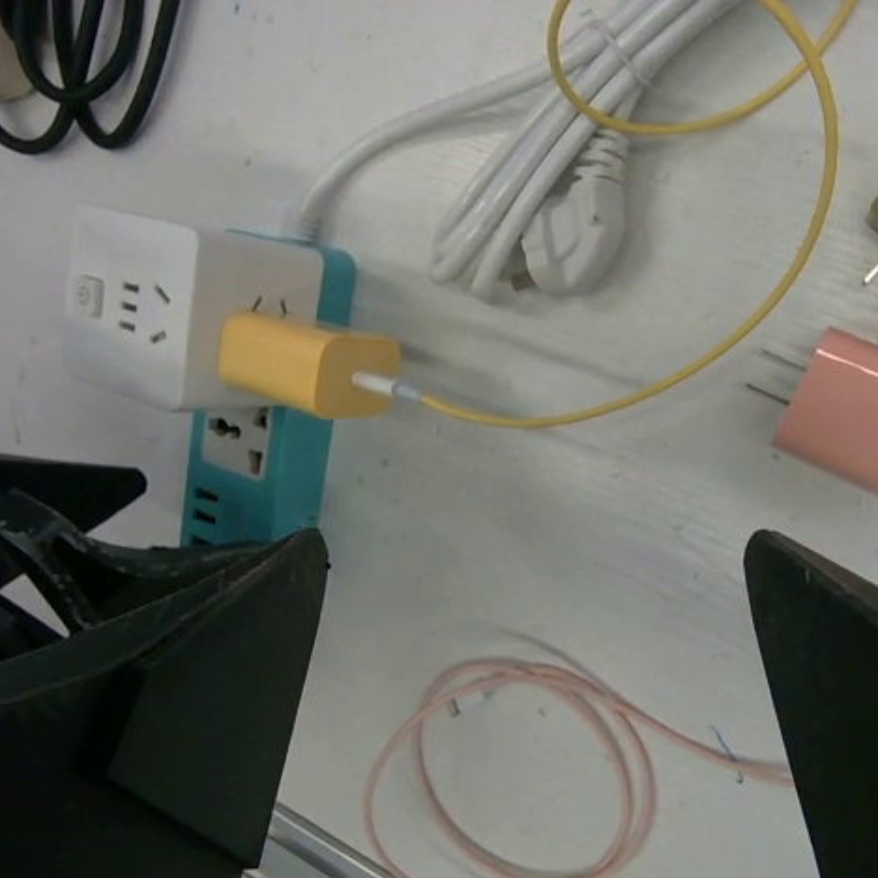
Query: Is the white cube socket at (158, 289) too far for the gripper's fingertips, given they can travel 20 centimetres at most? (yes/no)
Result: No.
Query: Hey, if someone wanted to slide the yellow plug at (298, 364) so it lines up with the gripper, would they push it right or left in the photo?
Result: right
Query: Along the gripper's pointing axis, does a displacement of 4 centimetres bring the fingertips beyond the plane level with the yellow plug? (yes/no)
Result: No.
